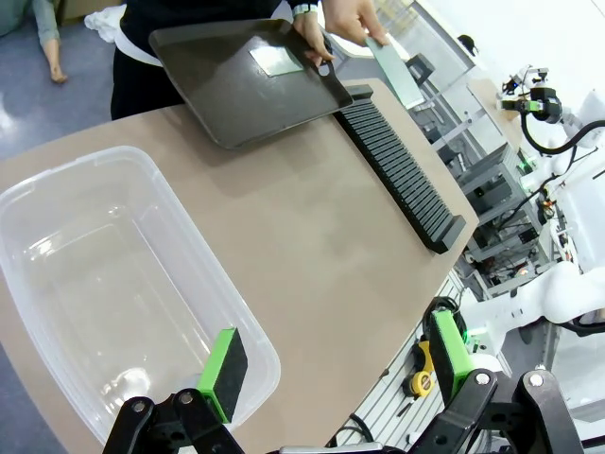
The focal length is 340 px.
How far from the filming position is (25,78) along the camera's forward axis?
1.218m

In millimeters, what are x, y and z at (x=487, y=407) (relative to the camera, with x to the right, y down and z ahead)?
(55, 52, 83)

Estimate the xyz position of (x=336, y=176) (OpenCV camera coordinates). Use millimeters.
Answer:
(72, -118, 717)

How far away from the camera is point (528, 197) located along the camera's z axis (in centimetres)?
213.5

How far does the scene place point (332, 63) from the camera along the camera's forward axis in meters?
0.744

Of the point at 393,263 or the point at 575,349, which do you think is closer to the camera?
the point at 393,263

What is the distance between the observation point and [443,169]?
1040 millimetres

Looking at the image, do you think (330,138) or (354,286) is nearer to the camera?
(354,286)

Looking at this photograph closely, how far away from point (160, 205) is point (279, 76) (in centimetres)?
41.5

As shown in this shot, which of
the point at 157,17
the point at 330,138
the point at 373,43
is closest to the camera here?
the point at 373,43

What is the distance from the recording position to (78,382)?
310 mm

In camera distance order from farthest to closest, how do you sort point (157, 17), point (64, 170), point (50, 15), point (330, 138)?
1. point (50, 15)
2. point (330, 138)
3. point (157, 17)
4. point (64, 170)

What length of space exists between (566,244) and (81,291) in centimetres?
285.0

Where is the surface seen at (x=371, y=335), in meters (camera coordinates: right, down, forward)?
(0.124, 0.186, 0.592)

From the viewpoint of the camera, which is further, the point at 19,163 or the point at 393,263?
the point at 393,263

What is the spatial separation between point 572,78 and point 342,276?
400.7 cm

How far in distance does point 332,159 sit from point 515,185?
80.59 inches

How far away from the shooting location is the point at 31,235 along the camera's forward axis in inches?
13.28

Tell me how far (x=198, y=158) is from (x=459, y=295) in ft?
2.962

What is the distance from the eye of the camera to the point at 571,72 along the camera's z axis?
265.1 centimetres

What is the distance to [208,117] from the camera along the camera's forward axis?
20.49 inches

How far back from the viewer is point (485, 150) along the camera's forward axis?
3.657 metres

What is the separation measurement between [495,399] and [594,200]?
2.728 m
